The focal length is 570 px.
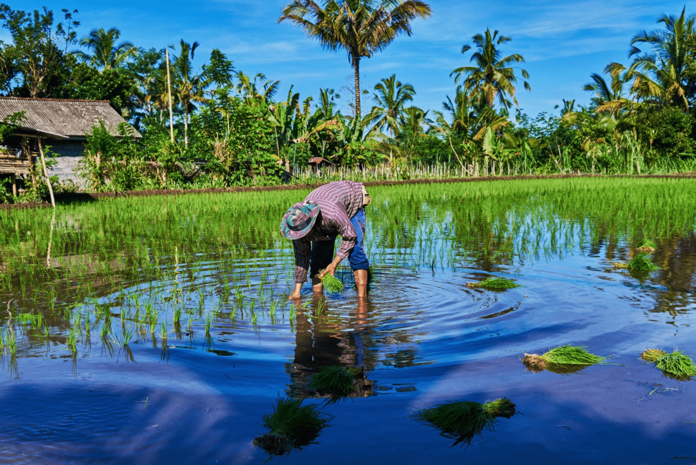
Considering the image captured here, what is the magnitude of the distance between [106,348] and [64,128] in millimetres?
20860

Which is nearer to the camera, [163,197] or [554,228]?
[554,228]

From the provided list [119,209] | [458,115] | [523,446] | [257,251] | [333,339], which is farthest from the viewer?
[458,115]

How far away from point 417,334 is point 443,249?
3.20 meters

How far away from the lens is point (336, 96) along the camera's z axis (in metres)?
29.8

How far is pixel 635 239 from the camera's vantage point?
6.79 m

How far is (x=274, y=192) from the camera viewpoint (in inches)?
580

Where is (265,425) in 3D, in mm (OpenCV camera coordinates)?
(-320, 745, 2217)

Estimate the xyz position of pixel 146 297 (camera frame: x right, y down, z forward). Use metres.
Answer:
(-1.55, 0.50, 4.40)

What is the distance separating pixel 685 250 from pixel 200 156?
14503 millimetres

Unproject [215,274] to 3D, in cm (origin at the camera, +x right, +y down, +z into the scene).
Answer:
(-122, 39, 526)

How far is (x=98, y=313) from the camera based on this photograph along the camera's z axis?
3.89 meters

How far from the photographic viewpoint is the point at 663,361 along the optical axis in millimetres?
2697

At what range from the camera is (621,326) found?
348cm

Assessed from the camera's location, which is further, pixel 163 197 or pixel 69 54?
pixel 69 54

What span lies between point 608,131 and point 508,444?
26.5 m

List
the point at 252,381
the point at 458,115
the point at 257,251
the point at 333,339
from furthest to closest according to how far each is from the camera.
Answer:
the point at 458,115, the point at 257,251, the point at 333,339, the point at 252,381

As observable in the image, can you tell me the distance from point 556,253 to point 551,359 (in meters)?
3.50

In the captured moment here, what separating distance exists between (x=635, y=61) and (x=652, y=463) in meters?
29.2

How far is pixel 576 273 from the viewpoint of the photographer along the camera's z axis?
5066mm

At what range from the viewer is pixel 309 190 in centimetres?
1552

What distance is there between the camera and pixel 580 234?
7.22 meters

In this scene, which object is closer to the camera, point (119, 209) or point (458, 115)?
point (119, 209)
